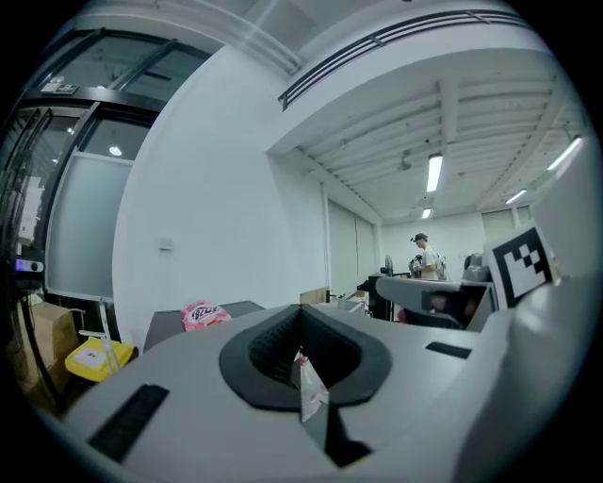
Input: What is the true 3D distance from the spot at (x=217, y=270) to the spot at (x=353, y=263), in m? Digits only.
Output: 2.93
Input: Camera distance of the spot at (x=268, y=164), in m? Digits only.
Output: 1.47
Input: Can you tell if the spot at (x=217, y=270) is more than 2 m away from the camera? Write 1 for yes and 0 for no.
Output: 0
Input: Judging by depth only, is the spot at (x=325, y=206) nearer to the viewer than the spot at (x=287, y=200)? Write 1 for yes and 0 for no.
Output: 0
